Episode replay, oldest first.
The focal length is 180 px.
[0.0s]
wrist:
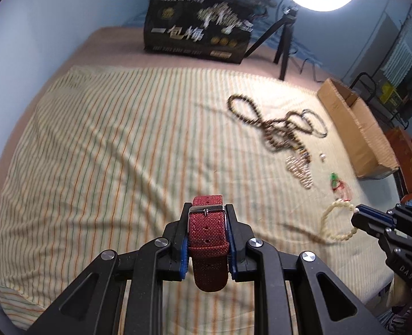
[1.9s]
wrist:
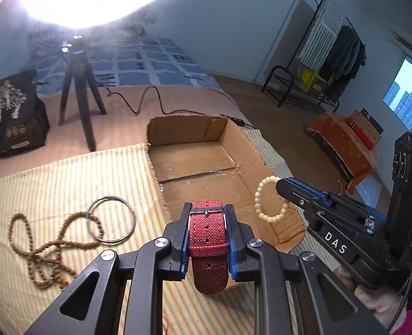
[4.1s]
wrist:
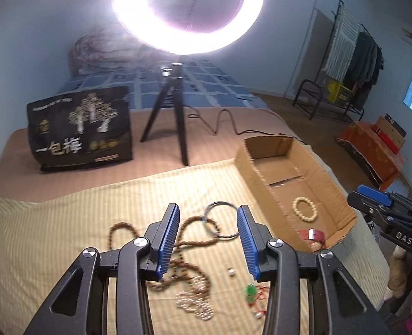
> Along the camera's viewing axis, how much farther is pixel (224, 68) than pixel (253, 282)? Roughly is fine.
Looks like 132 centimeters.
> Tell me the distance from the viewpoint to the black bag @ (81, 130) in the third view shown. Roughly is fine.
Depth: 26 centimeters.
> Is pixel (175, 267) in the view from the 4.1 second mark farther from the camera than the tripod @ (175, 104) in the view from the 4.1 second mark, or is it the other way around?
The tripod @ (175, 104) in the view from the 4.1 second mark is the farther one.
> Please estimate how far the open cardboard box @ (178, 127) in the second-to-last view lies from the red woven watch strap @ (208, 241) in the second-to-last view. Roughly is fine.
roughly 25 centimeters
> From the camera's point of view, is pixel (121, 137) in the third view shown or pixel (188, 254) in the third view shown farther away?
Looks like pixel (121, 137) in the third view shown.
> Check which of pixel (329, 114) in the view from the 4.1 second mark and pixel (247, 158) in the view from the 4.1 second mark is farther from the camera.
Pixel (329, 114) in the view from the 4.1 second mark, it's more distant.
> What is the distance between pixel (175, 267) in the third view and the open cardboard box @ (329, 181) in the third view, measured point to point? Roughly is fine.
About 34 centimeters.
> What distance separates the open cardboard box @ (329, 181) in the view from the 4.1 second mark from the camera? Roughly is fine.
Somewhere near 32 centimeters.
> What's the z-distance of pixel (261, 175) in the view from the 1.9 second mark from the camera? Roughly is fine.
29 centimeters from the camera.
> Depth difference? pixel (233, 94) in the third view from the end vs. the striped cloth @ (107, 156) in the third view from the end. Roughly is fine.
Pixel (233, 94) in the third view from the end sits 10 centimeters further back.
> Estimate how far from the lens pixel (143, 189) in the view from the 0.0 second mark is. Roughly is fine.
Close to 18 centimeters.
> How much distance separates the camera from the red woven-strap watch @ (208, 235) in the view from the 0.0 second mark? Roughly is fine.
8 centimeters.
